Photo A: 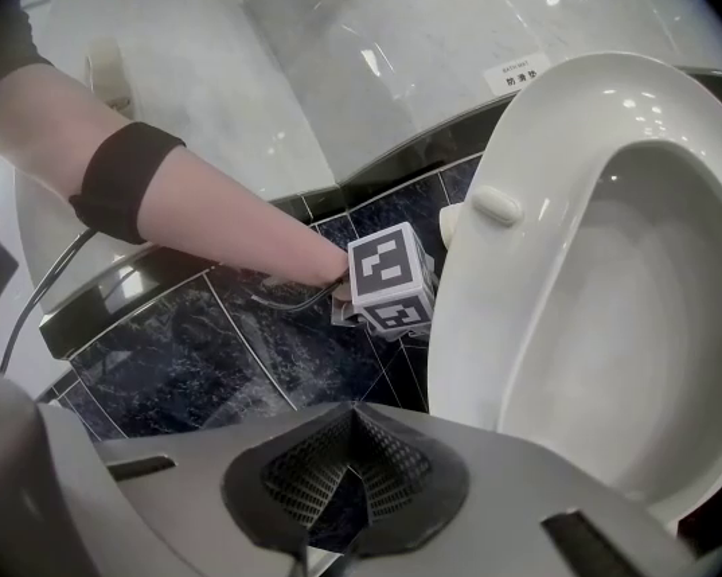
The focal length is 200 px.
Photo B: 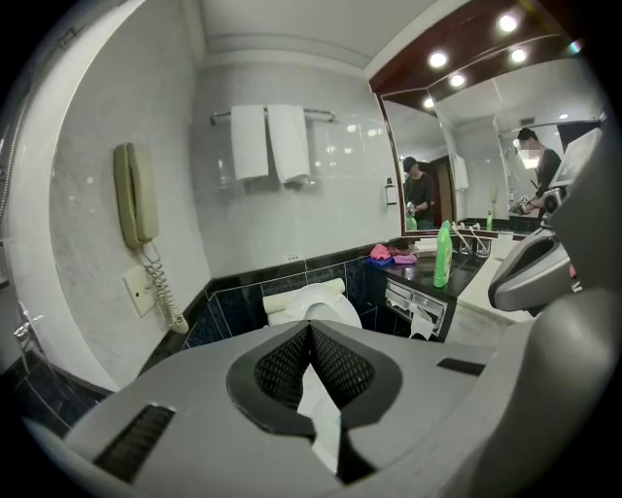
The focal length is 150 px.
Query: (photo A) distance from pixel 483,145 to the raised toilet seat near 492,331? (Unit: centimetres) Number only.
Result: 29.5
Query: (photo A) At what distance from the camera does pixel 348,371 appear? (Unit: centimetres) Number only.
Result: 43.6
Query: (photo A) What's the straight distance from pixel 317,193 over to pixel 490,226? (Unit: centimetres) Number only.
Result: 37.0
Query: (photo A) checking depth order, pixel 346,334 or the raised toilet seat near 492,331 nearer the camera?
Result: raised toilet seat near 492,331
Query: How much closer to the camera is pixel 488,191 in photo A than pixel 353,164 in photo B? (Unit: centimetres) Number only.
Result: 62.6
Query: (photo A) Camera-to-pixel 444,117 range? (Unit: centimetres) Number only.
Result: 25.9
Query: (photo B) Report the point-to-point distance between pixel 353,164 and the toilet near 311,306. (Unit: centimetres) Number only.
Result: 75.9
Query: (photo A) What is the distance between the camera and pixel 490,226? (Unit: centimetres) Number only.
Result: 12.1
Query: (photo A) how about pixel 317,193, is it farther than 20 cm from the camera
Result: yes
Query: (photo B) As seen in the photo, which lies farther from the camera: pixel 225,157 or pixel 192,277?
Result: pixel 225,157
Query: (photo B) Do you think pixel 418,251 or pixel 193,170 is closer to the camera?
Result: pixel 193,170
